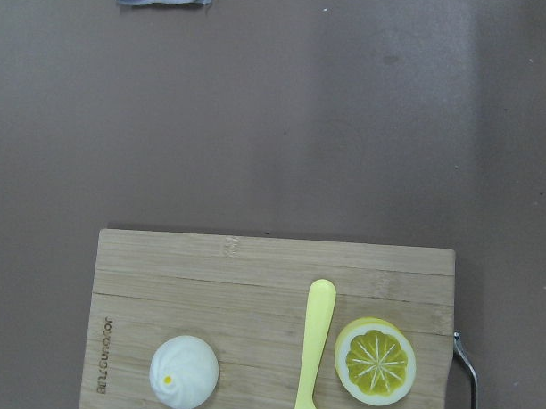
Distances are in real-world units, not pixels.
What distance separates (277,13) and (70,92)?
0.247m

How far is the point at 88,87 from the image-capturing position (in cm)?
46.1

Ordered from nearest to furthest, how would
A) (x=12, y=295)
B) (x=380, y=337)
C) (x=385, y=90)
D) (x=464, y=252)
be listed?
(x=380, y=337), (x=464, y=252), (x=385, y=90), (x=12, y=295)

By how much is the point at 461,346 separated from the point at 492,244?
0.271 feet

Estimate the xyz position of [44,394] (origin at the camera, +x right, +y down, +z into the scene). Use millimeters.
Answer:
(-235, 196, 424)

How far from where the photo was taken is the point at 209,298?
37.0 cm

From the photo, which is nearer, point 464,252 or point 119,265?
point 464,252

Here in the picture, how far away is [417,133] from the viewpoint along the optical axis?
0.351m

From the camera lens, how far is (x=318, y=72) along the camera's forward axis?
38.4 cm

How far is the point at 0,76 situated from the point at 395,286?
51.4 centimetres

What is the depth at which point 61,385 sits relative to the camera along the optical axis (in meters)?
0.419

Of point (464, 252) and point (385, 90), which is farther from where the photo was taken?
point (385, 90)

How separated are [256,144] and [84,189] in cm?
19.8

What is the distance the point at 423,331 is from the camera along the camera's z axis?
1.027ft

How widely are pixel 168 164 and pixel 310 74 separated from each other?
166 mm

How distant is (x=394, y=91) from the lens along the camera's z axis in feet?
1.185

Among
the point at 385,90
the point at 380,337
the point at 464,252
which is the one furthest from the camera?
the point at 385,90

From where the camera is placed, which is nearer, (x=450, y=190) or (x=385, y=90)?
(x=450, y=190)

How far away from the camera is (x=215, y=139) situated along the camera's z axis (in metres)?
0.407

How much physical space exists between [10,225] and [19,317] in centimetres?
10.3

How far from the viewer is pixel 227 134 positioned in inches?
15.89

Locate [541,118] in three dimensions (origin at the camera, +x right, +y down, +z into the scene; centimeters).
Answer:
(21.3, -6.9, 32.4)

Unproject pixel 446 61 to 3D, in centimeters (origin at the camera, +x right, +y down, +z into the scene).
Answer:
(14.8, -12.3, 35.2)
